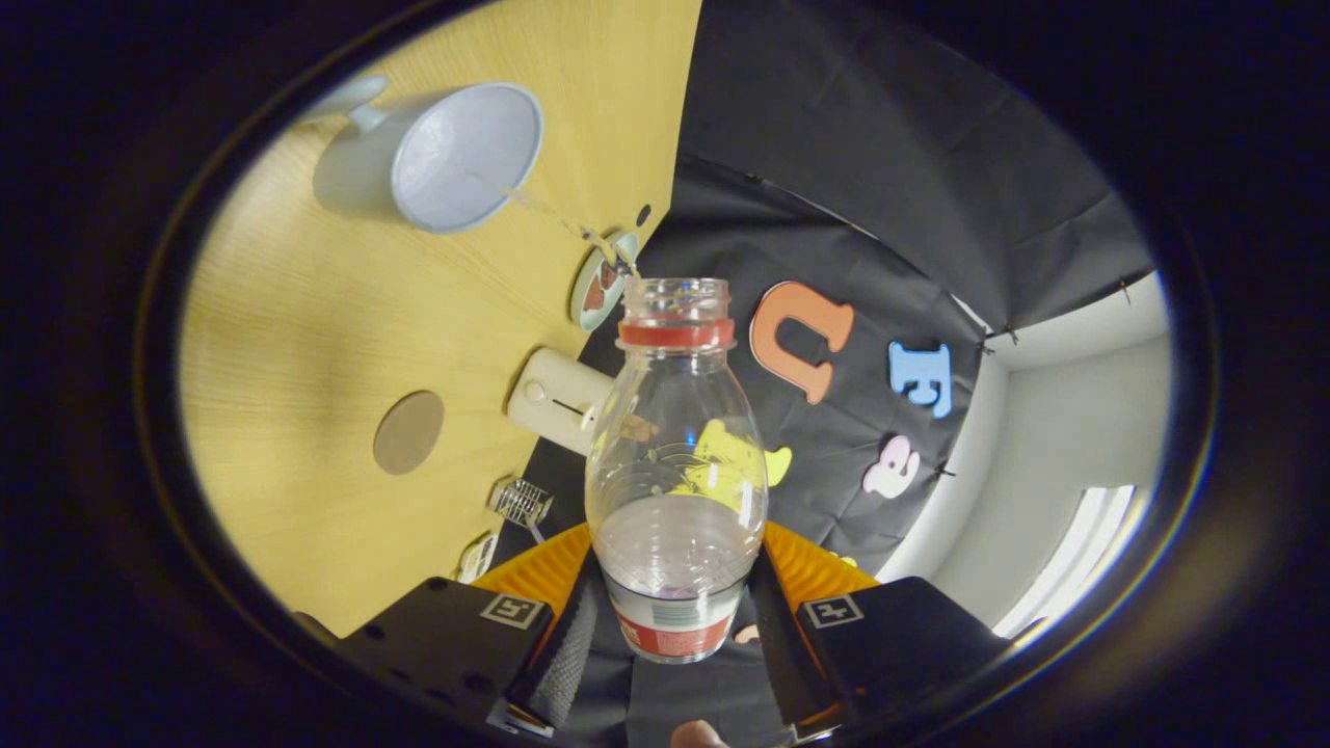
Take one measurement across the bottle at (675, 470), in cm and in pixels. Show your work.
True size ≈ 5.5 cm
Opposite edges: (586, 470), (765, 470)
Apparent size = 765 - 586 = 179 px
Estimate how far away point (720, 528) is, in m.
0.093
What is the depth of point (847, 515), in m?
0.931
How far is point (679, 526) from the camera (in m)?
0.092
